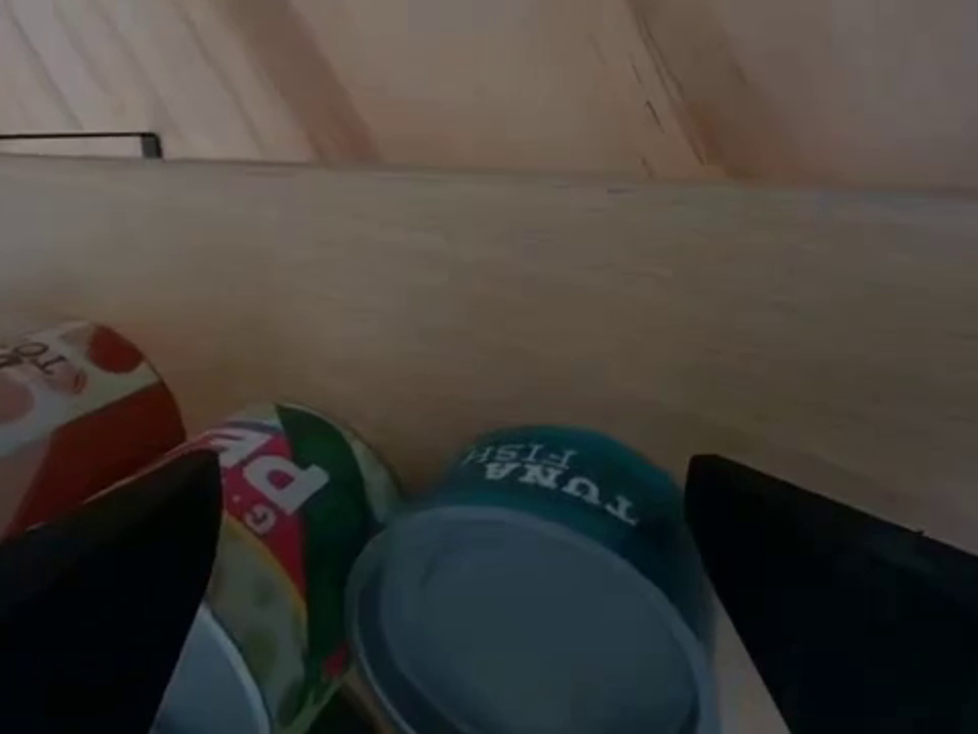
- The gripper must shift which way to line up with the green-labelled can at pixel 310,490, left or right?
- For the green-labelled can at pixel 310,490, it's left.
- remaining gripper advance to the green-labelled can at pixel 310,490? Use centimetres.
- About 1.3 cm, forward only.
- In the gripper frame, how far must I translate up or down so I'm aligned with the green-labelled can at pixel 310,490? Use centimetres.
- Target offset 0.8 cm down.
